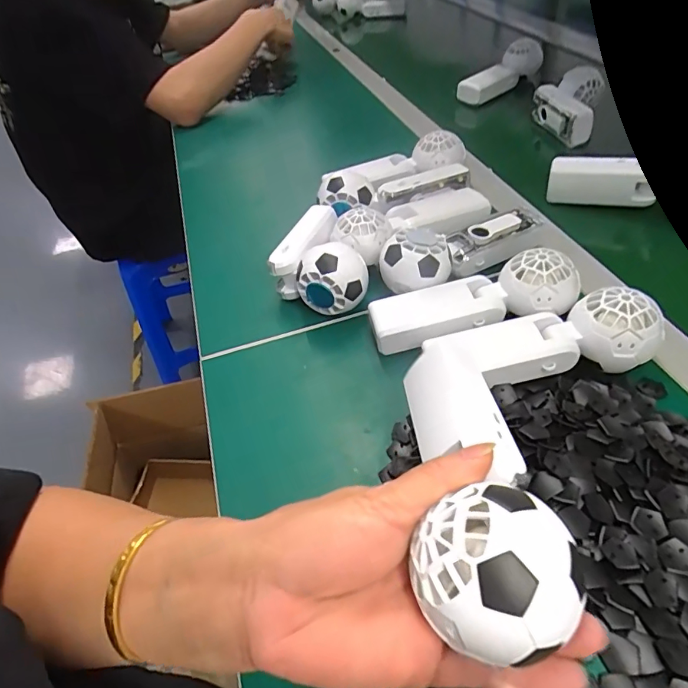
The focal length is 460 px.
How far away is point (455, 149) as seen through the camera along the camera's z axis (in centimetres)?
54.8

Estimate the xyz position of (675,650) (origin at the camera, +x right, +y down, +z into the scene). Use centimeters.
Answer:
(16.9, 15.6, 23.5)

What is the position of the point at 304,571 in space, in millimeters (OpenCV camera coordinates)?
(-15, 85, 172)

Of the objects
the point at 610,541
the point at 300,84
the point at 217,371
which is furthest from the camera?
the point at 300,84

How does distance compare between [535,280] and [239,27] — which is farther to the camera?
[239,27]

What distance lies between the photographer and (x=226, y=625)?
0.172 m

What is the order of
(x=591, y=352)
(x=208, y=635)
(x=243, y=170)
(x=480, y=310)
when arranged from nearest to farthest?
1. (x=208, y=635)
2. (x=591, y=352)
3. (x=480, y=310)
4. (x=243, y=170)

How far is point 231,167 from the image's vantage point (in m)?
0.772

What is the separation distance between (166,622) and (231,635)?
3.1 centimetres

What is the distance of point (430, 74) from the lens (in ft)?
4.632

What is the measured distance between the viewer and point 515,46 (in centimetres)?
79.5

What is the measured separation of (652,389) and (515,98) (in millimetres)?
646

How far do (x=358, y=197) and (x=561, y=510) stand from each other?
1.137 feet

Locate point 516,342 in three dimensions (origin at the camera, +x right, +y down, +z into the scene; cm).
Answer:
(12.8, -0.1, 34.3)

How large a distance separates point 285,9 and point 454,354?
3.399 feet

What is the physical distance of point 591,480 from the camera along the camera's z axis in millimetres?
290

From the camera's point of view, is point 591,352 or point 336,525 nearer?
point 336,525

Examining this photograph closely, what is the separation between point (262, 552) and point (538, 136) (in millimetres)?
727

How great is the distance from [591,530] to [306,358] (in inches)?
9.51

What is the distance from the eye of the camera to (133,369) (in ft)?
4.878

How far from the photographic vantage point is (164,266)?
1.088 meters

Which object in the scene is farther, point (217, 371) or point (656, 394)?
point (217, 371)

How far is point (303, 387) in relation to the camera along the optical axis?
0.394 m
